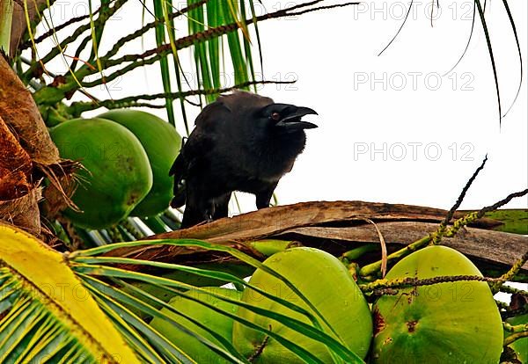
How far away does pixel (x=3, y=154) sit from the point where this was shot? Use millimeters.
2065 mm
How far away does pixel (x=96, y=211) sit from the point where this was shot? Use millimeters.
2504 mm
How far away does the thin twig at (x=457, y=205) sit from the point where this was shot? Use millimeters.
1985 mm
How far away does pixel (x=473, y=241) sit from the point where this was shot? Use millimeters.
2141 mm
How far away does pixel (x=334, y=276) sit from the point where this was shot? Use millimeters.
1930 mm
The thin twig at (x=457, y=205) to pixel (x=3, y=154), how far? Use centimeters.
67.3 cm
